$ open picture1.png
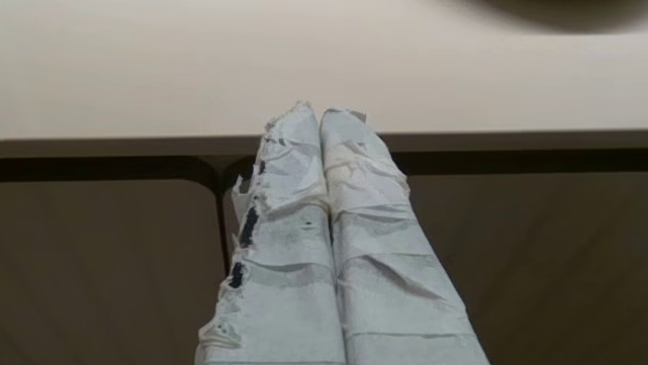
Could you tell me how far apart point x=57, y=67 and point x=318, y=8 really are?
14.7 cm
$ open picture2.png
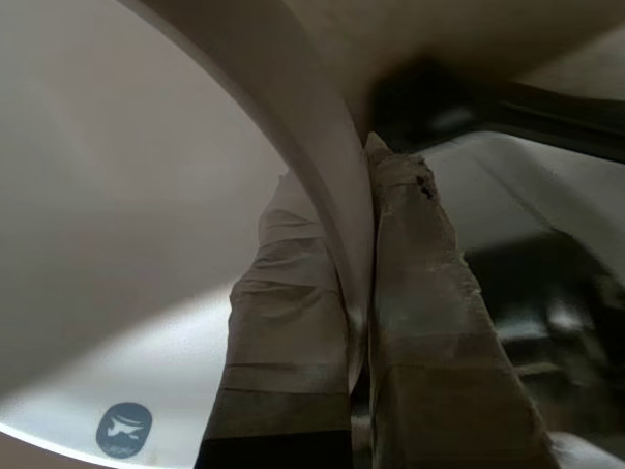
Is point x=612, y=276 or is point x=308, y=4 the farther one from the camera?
point x=308, y=4
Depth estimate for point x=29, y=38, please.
13.6 cm
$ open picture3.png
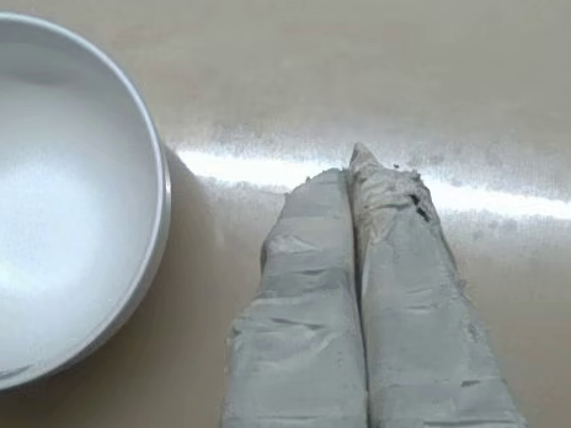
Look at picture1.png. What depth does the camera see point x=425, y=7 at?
38.0 cm
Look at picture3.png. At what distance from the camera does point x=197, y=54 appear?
31.2 cm
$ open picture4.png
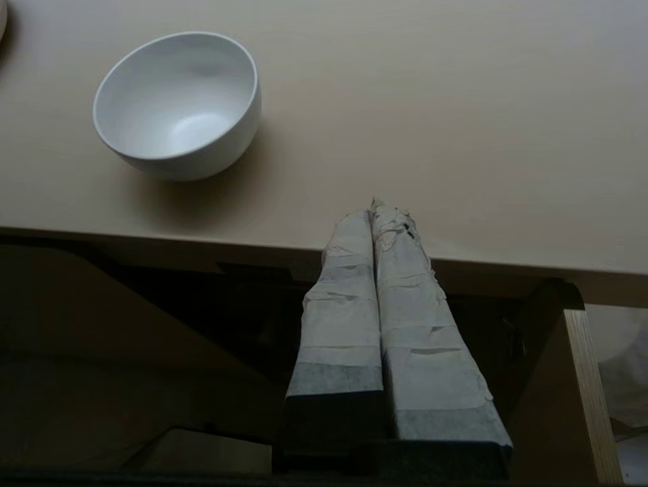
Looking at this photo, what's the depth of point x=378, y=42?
37.9 cm
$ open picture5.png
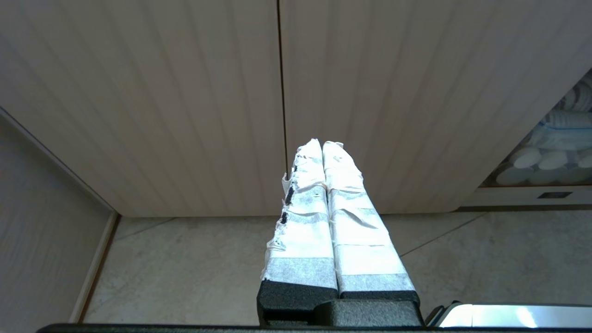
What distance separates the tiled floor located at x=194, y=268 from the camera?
72.1 cm
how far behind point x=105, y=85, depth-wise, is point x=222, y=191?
24.2 cm
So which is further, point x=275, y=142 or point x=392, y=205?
point x=392, y=205
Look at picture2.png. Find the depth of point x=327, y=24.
69.7 cm
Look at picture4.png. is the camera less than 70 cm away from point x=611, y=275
yes
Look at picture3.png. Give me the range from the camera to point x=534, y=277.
28.8 cm
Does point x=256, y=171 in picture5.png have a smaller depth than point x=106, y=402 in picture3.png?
no
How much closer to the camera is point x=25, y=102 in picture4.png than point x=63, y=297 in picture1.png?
6.3 cm
